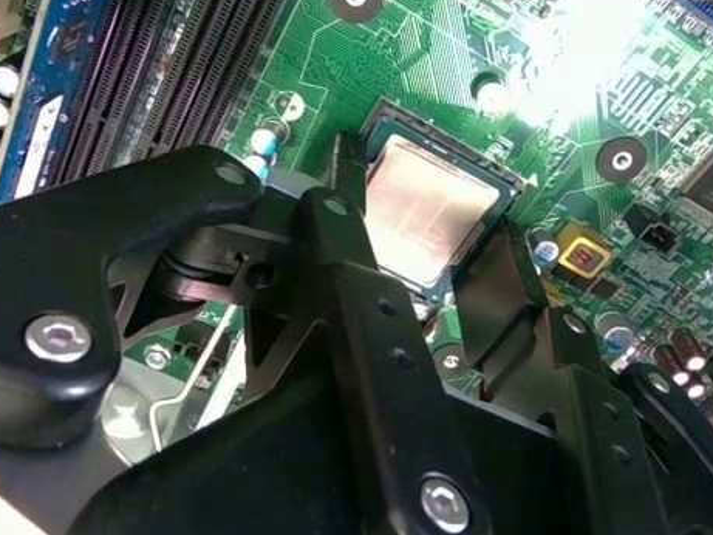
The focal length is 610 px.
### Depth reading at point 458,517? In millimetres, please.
64 mm

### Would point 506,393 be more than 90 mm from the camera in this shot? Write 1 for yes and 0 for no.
1

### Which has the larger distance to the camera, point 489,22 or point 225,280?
point 489,22

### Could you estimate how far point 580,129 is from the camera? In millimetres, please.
144 mm

